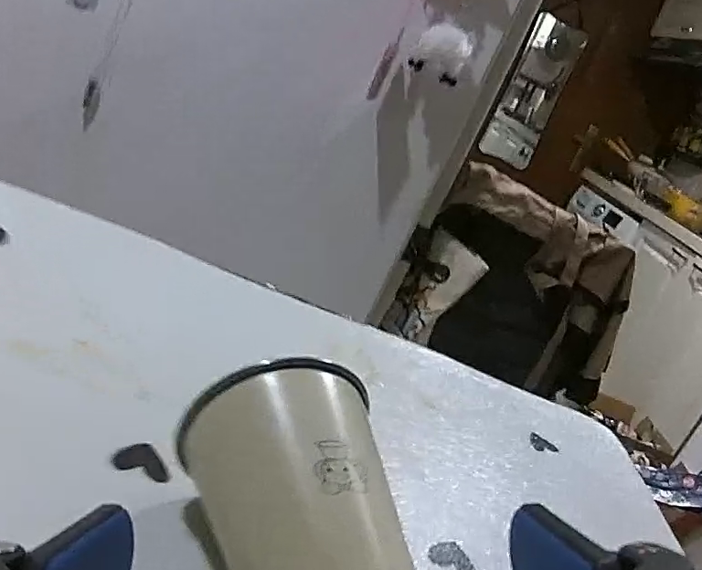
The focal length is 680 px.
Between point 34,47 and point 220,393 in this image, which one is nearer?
point 220,393

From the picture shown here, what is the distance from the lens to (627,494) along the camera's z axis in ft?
1.54

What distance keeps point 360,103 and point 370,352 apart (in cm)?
67.3

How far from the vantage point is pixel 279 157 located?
1114 millimetres

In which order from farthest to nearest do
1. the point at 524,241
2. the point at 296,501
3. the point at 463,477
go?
the point at 524,241, the point at 463,477, the point at 296,501

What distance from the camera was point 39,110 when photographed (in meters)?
1.07

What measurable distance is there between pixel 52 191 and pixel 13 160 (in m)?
0.10

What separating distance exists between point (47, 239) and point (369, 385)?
0.25m

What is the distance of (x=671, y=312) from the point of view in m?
2.08

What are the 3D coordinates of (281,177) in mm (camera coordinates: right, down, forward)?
(-116, -180, 1124)

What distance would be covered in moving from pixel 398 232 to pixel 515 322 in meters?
0.30

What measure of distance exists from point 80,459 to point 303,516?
0.12 meters

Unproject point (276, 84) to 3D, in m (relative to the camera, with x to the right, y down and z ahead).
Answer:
(-0.119, -0.328, 1.071)

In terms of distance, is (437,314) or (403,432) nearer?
(403,432)

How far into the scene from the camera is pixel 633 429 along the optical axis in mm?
2005

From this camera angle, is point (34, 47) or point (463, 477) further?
point (34, 47)

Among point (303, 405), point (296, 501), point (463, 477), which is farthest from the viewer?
point (463, 477)

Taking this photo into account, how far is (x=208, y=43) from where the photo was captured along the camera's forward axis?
3.429 ft

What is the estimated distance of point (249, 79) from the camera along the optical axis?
106.8 centimetres

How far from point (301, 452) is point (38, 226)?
1.057 feet

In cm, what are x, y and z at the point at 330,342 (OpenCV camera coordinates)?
(-1.5, 4.2, 49.5)

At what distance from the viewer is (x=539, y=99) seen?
125.48 inches

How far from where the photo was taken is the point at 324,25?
1037 millimetres
